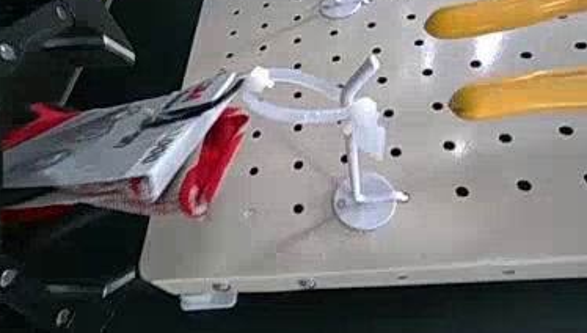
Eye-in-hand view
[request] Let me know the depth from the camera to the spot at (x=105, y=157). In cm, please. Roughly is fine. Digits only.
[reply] 11
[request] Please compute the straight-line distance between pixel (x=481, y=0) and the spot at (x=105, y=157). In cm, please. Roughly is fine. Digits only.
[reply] 14
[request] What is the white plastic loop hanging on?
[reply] The white plastic loop is hanging on the white hook fixed to the board with holes.
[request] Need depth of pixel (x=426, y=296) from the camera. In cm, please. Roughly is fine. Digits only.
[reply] 20
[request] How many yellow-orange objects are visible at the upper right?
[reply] Two
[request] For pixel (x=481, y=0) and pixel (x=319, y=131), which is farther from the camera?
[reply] pixel (x=319, y=131)
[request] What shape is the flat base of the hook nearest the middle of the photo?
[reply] Round, like a disc
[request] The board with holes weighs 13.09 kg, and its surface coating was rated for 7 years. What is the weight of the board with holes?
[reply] The board with holes weighs 13.09 kg.
